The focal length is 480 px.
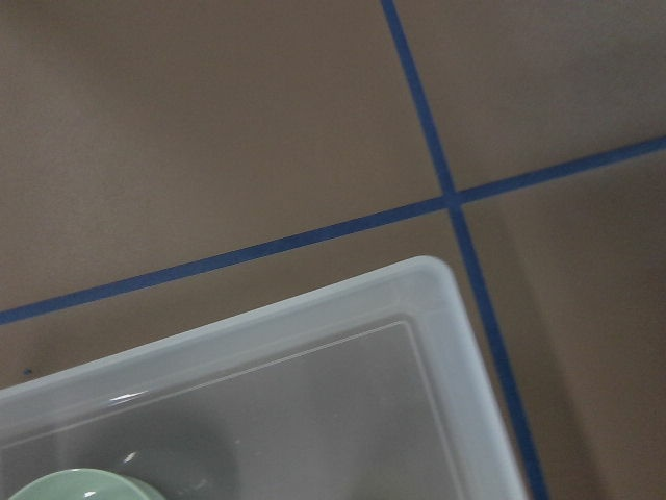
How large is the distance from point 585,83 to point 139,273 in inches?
14.83

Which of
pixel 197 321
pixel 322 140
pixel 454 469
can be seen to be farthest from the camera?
pixel 322 140

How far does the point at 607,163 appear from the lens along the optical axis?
36.8 cm

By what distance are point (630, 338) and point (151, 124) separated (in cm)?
39.3

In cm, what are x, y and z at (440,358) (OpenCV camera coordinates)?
(7.4, 7.3, 33.4)

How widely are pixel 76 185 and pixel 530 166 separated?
35.3 cm

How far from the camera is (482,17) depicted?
0.405 metres

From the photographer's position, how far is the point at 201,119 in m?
0.391

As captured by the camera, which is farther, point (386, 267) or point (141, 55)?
point (141, 55)

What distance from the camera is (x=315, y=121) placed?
387 millimetres

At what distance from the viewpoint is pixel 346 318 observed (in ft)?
1.129

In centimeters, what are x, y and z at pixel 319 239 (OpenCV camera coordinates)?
(-1.0, -1.0, 36.1)

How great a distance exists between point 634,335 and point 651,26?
258 millimetres

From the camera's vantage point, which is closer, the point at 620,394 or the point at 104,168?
the point at 620,394

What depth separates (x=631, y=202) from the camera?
14.13 inches

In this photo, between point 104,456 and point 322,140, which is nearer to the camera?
point 104,456

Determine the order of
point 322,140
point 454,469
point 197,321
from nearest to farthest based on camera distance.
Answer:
point 454,469 → point 197,321 → point 322,140

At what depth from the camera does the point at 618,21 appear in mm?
399

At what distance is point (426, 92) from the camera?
38.9 centimetres

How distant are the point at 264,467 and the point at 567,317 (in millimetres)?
232

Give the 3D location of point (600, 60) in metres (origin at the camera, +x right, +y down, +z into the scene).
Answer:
(0.216, -0.155, 0.390)

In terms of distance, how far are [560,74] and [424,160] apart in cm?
13.4

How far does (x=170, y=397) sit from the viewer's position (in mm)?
335
